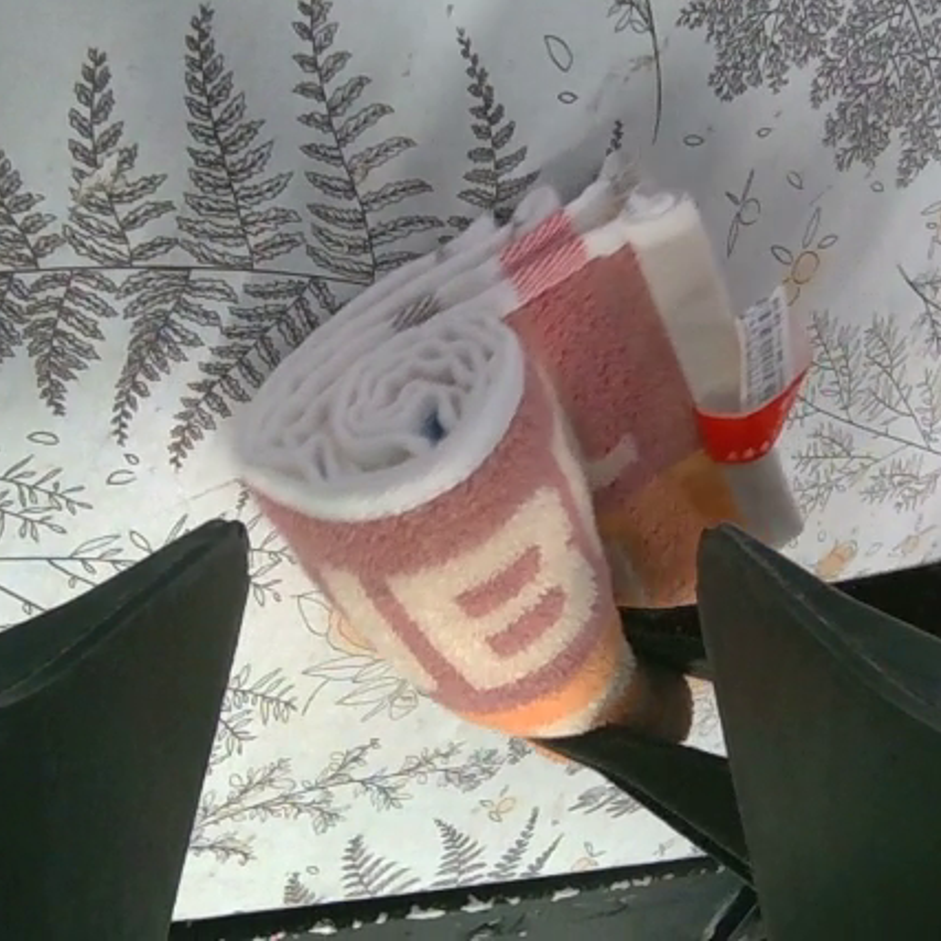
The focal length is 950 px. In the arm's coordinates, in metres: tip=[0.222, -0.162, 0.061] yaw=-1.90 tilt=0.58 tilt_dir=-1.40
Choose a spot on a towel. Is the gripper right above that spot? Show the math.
Towel: pixel (492, 488)
Spot straight below the gripper: (443, 514)
Gap right in the image: about 0.009 m
Gap up in the image: about 0.002 m
Image right, in the arm's axes = (cos(yaw), sin(yaw)) = (cos(-1.90), sin(-1.90)) = (-0.323, -0.946)
Image up, in the arm's axes = (-sin(yaw), cos(yaw)) = (0.946, -0.323)
Move = gap right * image right + gap up * image up = 0.009 * (-0.323, -0.946) + 0.002 * (0.946, -0.323) = (-0.001, -0.009) m
New position = tip + move = (0.222, -0.162) + (-0.001, -0.009) = (0.221, -0.171) m
Length of the move = sqrt((-0.001)^2 + (-0.009)^2) = 0.009 m
Lined up (within 0.02 m)? 0.009 < 0.02, so yes
